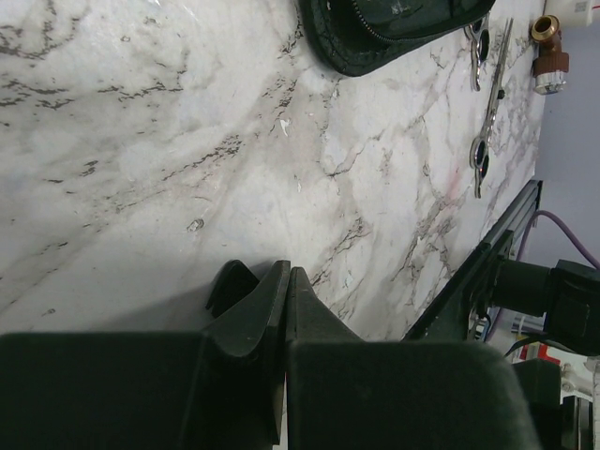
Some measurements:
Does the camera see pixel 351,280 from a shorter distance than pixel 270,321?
No
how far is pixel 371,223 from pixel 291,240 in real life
6.9 centimetres
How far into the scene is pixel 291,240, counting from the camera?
15.4 centimetres
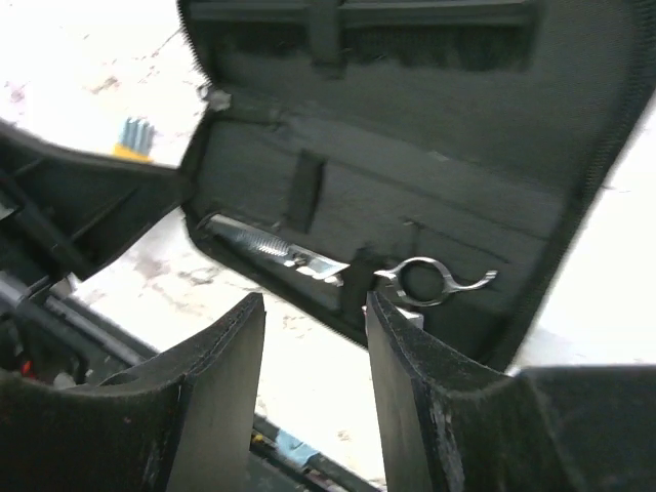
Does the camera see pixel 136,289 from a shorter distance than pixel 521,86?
No
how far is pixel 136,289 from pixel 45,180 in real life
12.2 centimetres
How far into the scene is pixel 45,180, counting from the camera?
19.9 centimetres
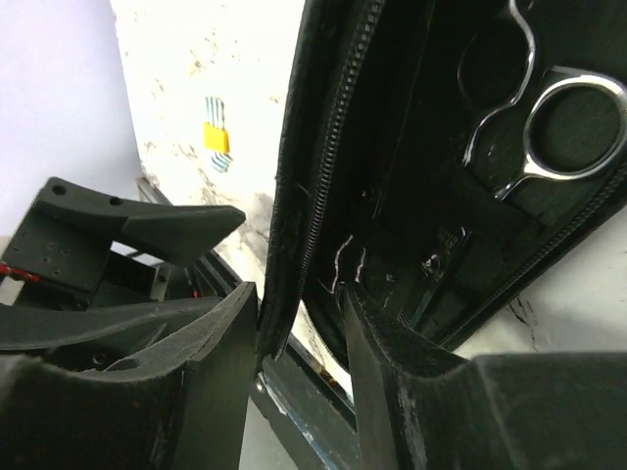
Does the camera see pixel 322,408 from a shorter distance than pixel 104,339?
No
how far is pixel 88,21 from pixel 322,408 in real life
62.1 centimetres
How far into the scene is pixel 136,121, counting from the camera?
57.7 centimetres
